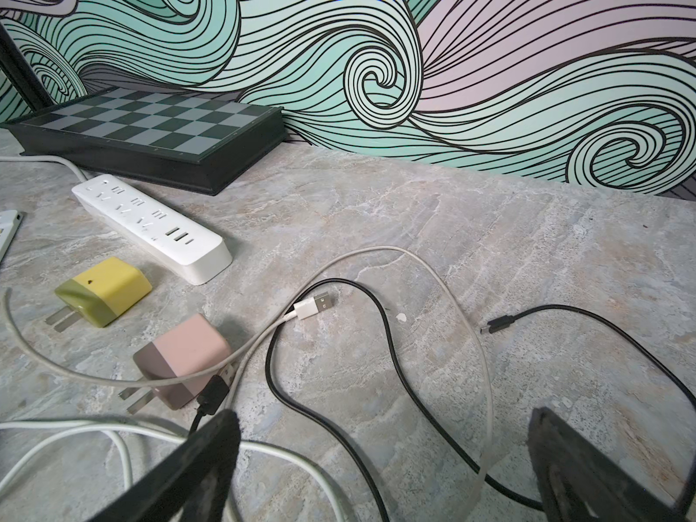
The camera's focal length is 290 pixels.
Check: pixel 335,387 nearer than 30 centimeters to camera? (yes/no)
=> Yes
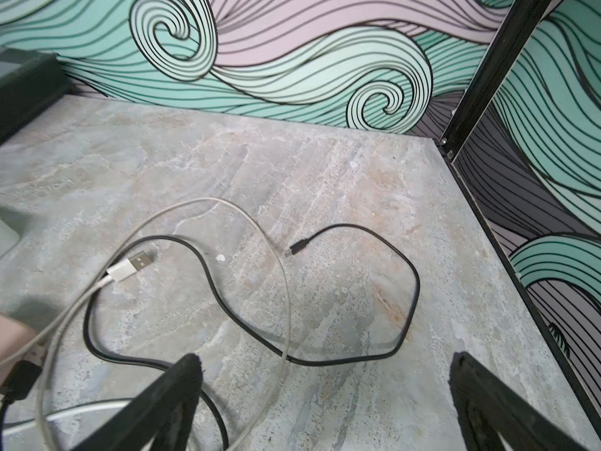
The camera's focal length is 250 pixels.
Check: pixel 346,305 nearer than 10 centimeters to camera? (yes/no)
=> No
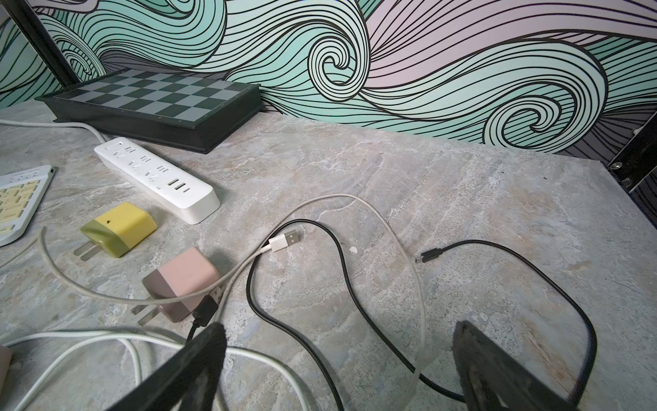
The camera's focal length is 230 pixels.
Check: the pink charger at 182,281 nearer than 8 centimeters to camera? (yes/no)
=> No
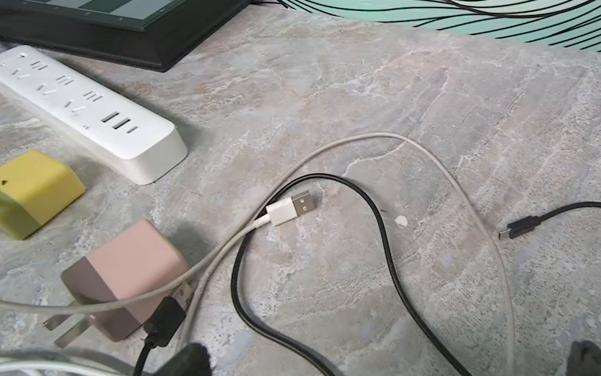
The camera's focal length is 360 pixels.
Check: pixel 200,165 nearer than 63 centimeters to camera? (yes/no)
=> Yes
